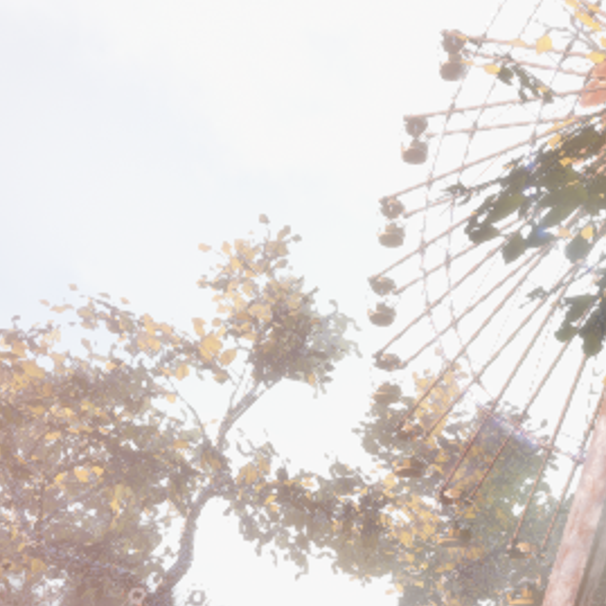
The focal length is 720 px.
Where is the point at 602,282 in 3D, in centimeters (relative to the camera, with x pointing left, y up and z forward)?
(-449, 28, 1047)

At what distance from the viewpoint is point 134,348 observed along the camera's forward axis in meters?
51.8

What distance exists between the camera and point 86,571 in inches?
1682

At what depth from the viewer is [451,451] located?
71.4m

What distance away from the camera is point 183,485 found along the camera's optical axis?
141 ft

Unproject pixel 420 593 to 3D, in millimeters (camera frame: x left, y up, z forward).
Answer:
(-10391, -26141, 60289)

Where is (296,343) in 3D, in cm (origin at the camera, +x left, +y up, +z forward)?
(17, -319, 5077)

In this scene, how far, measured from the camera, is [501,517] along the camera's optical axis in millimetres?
54486

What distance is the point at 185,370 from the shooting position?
2038 inches

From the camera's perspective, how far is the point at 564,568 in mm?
22006

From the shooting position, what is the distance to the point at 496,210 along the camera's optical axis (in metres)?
9.48

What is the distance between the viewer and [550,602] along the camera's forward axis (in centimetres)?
2183

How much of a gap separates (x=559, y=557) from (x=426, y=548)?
48.6 meters
